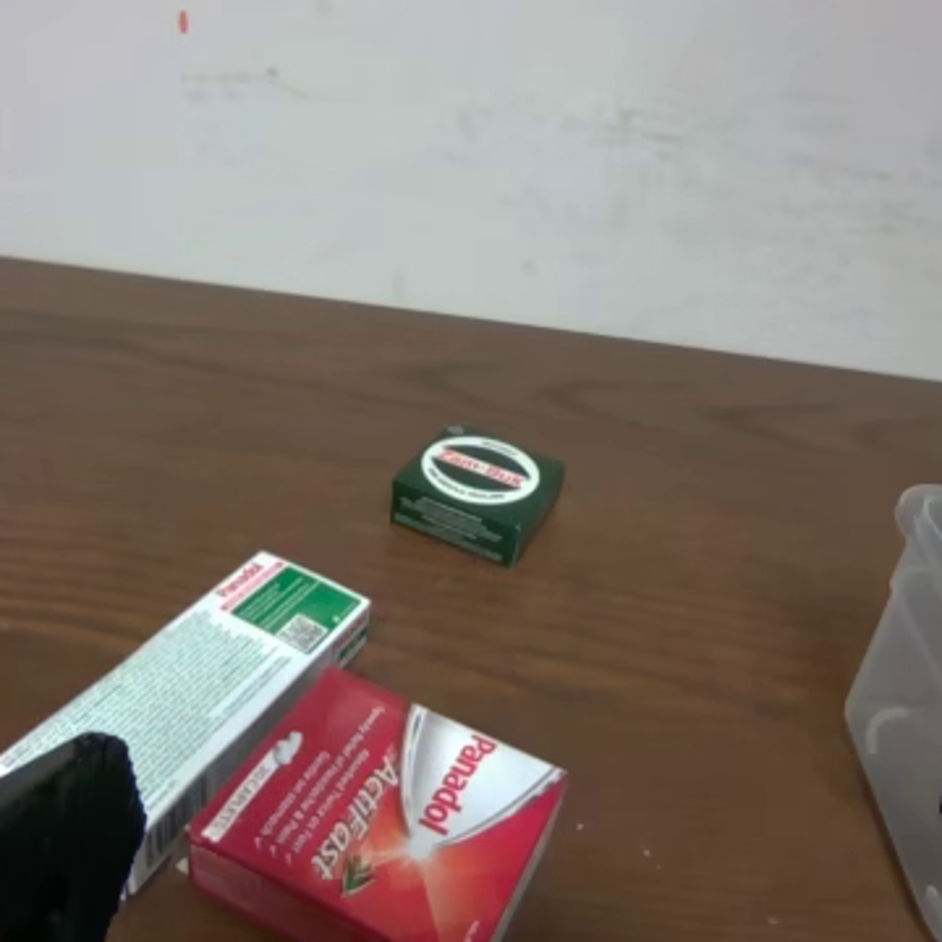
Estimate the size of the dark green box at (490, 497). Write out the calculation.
Actual span ≈ 6.8 cm
Endpoints: (405, 464), (542, 517)
Apparent span = sqrt((542 - 405)^2 + (517 - 464)^2) = 147 px
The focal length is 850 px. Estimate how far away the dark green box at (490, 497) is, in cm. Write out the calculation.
Depth = focal length * actual span / apparent span = 850 * 6.8 / 147 = 39.3 cm
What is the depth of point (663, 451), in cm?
49.1
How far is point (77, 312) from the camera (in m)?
0.535
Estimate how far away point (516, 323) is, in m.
0.610
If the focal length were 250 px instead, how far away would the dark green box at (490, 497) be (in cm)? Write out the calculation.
Depth = focal length * actual span / apparent span = 250 * 6.8 / 147 = 11.6 cm
